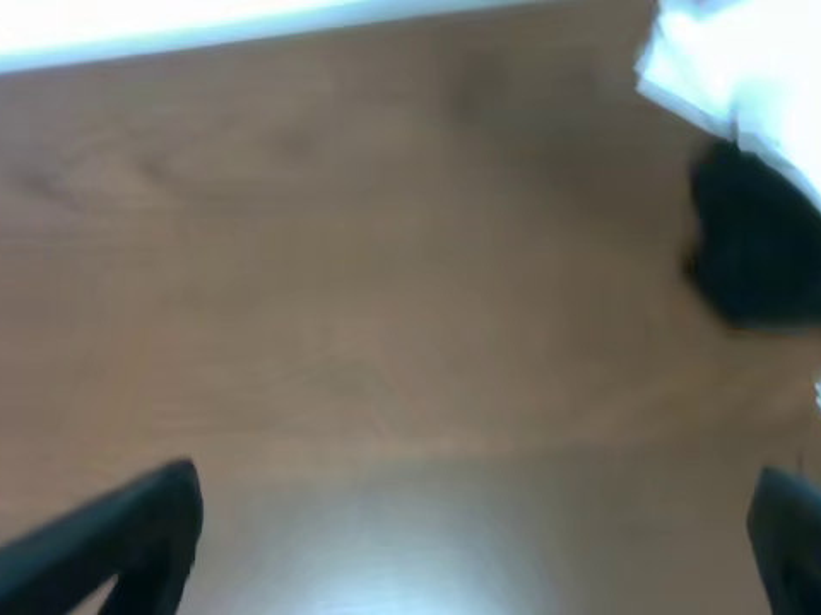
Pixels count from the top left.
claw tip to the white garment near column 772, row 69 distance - 0.401 metres
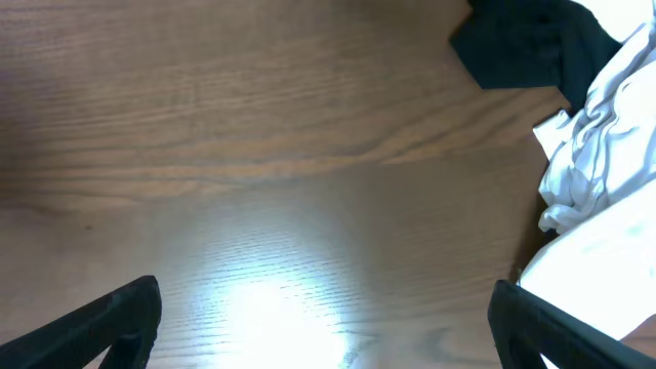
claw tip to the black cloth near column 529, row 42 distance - 0.334 metres
